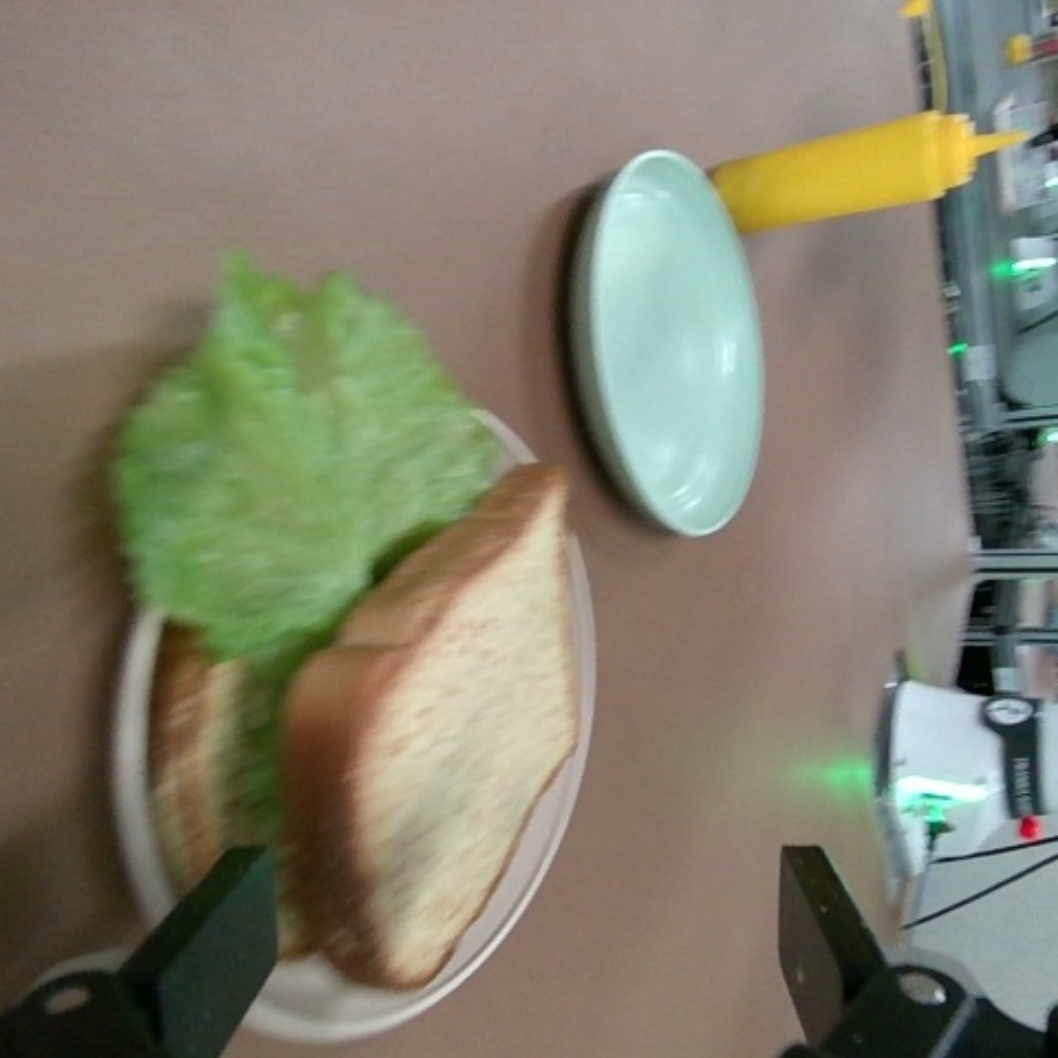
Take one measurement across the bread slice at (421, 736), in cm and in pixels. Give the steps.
Physical span ≈ 15.2 cm
Endpoints: (309, 933), (566, 483)
Span in the image = √((566 − 309)² + (933 − 483)²) = 518 px
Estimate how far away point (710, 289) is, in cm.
51.1
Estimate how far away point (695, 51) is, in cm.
53.9
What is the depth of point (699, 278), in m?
0.50
